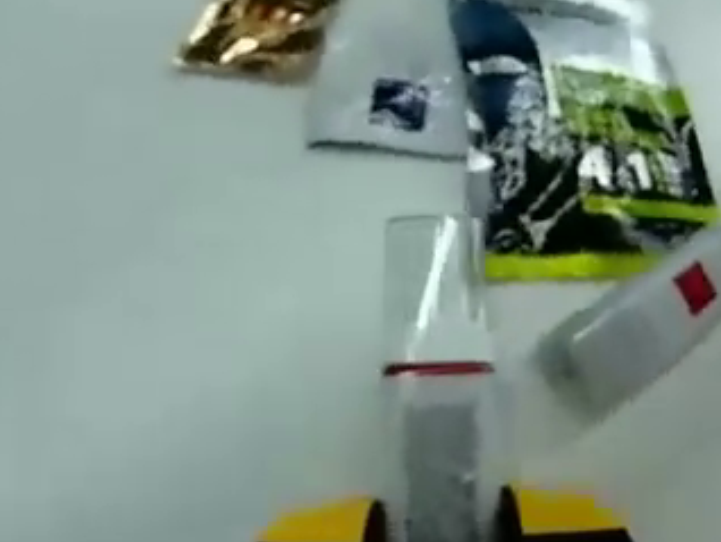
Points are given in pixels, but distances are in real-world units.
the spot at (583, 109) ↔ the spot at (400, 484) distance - 16.6 centimetres.
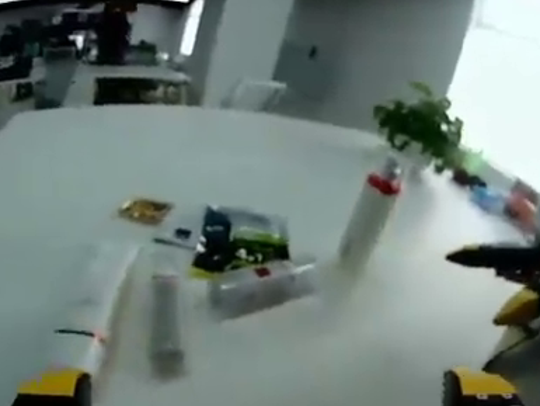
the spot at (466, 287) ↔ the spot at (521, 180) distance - 122.6 centimetres.
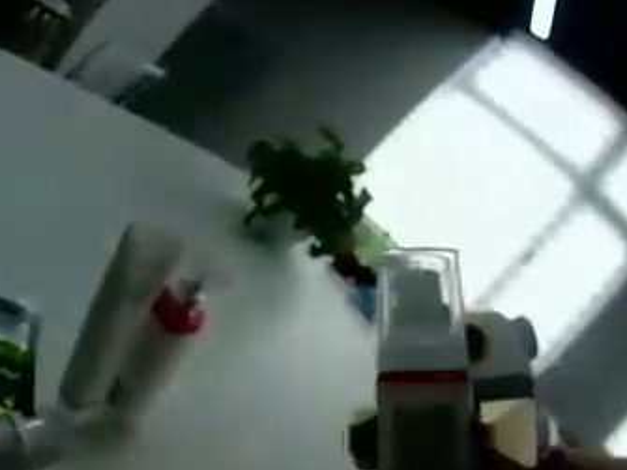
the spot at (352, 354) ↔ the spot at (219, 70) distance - 300.5 centimetres.
